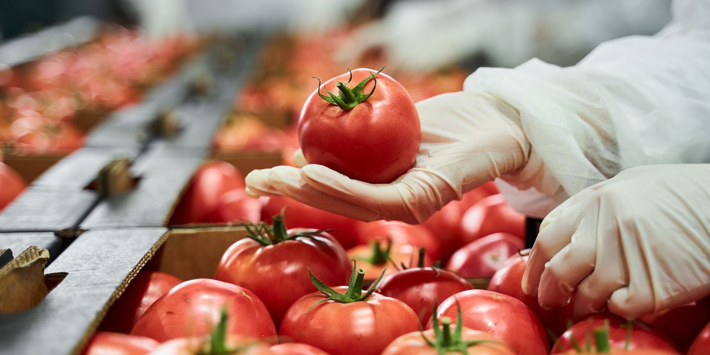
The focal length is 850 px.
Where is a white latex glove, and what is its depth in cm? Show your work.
Location: (436, 170)
Opposite edges: (250, 194), (521, 132)
Span in the image = sqrt((521 - 250)^2 + (194 - 132)^2) = 278 px
Real span: about 18.0 cm
Depth = focal length * real span / span in the image = 850 * 18.0 / 278 = 55.0 cm
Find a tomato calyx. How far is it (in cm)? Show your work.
Location: (275, 231)
Opposite edges: (239, 224), (334, 230)
Span in the image = sqrt((334 - 239)^2 + (230 - 224)^2) = 95 px
Real span: about 6.1 cm
Depth = focal length * real span / span in the image = 850 * 6.1 / 95 = 54.6 cm
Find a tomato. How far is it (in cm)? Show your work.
Location: (204, 312)
Opposite edges: (138, 319), (267, 310)
Span in the image = sqrt((267 - 138)^2 + (319 - 310)^2) = 129 px
Real span: about 7.0 cm
Depth = focal length * real span / span in the image = 850 * 7.0 / 129 = 46.1 cm
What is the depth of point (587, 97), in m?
0.578
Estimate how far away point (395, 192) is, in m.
0.524
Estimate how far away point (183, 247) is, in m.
0.600
